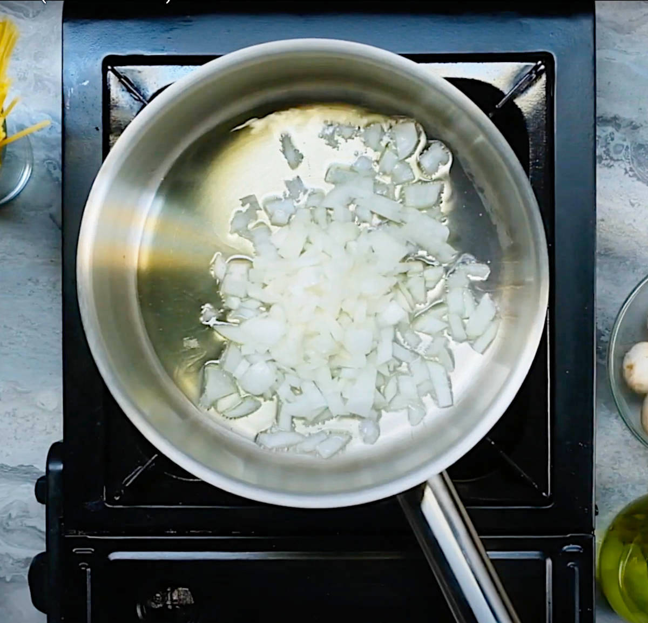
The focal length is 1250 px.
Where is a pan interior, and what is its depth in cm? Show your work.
Pixel: (193, 224)
Opposite edges: (80, 244), (543, 286)
Size in the image = √((543 - 80)² + (286 - 244)²) = 465 px
True size ≈ 24.3 cm
Depth = focal length · true size / size in the image = 1250 · 24.3 / 465 = 65.3 cm
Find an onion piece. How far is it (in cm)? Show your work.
Pixel: (440, 384)
Opposite edges: (433, 361), (447, 406)
Size in the image = √((447 - 433)² + (406 - 361)²) = 47 px
True size ≈ 2.4 cm
Depth = focal length · true size / size in the image = 1250 · 2.4 / 47 = 63.8 cm
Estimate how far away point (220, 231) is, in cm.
66.4
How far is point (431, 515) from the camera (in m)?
0.60
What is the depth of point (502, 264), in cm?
65.1
